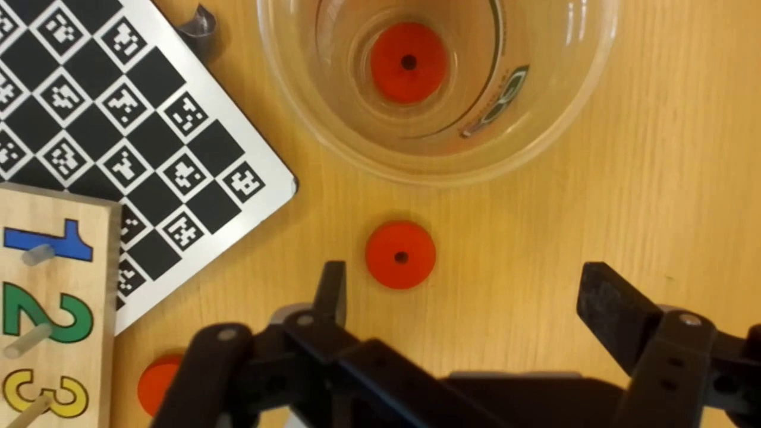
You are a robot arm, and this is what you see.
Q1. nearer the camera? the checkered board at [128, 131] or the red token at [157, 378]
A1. checkered board

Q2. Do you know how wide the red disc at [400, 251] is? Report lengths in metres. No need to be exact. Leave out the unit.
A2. 0.04

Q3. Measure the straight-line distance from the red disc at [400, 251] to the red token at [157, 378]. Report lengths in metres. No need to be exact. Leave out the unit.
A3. 0.15

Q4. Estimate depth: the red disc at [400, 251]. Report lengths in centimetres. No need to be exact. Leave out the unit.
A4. 23

